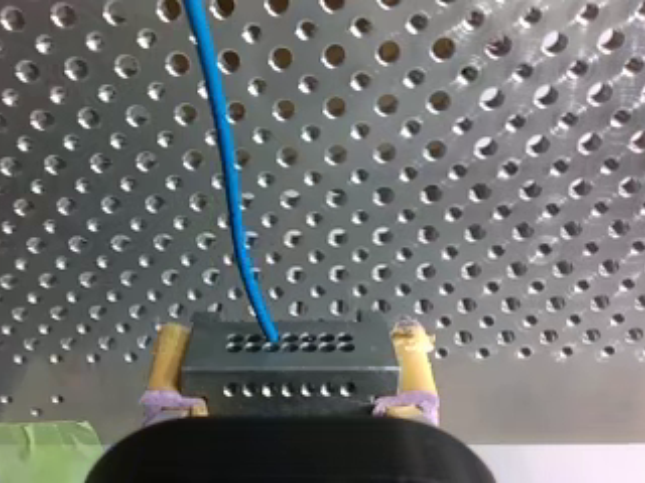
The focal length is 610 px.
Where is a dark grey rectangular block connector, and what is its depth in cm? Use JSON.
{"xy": [289, 373], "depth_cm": 10.8}
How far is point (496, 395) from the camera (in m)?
0.32
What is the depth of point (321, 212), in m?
0.26
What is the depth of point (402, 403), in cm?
11.1
